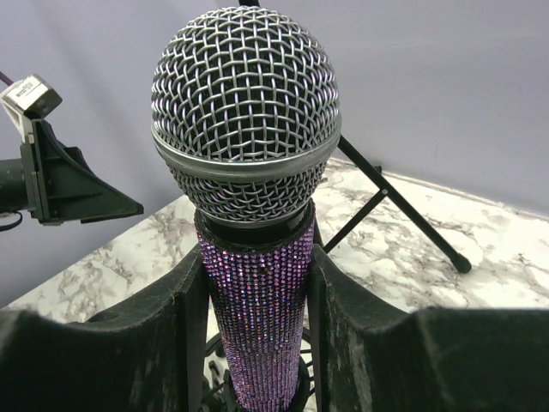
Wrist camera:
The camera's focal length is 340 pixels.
### Checking: how far is pixel column 3, row 196 from my camera right now (inches)? Roughly is fine. Don't use digits.
Thirteen inches

### What's the depth to pixel column 134, row 271 (inches)? Roughly is fine. Don't use digits.
Twenty-five inches

### which of pixel column 363, row 26 and pixel column 204, row 27 does the camera see from farther away
Pixel column 363, row 26

### how far apart pixel column 3, row 196 and pixel column 162, row 263
(in inches) Roughly is fine. Don't use digits.
Twelve inches

### i need the depth for pixel column 257, row 343
(in inches) Roughly is fine. Don't use digits.
Five inches

### Estimate the distance between the camera and pixel column 162, row 263. (in inches) Roughly is fine. Don't use digits.
Twenty-five inches

### Tell me the distance from the viewpoint to pixel column 218, row 190. (in inches) Roughly is fine. Don't use digits.
Three inches

